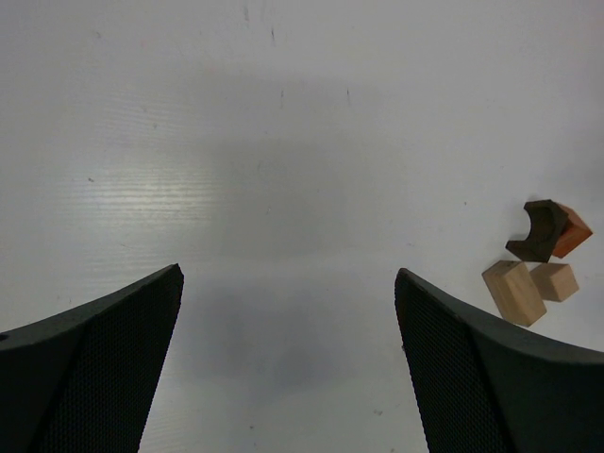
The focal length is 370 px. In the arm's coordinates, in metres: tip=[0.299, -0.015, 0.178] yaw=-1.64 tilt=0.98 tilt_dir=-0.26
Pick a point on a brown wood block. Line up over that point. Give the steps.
Brown wood block: at (508, 280)
Where the gripper would land: (238, 263)
Error right in the image ≈ 0.258 m
Error up in the image ≈ -0.015 m
Image right, in the arm's axes = (cos(yaw), sin(yaw)) = (cos(-1.64), sin(-1.64)) = (-0.069, -0.998)
Image up, in the arm's axes = (-sin(yaw), cos(yaw)) = (0.998, -0.069)
Move = error right × image right + error up × image up = 0.258 × (-0.069, -0.998) + (-0.015) × (0.998, -0.069) = (-0.033, -0.256) m
Goal = tip + move = (0.299, -0.015) + (-0.033, -0.256) = (0.266, -0.271) m
Length of the move = √((-0.033)² + (-0.256)²) = 0.258 m
Lined up before the move (within 0.02 m)? 0.258 ≥ 0.02, so no
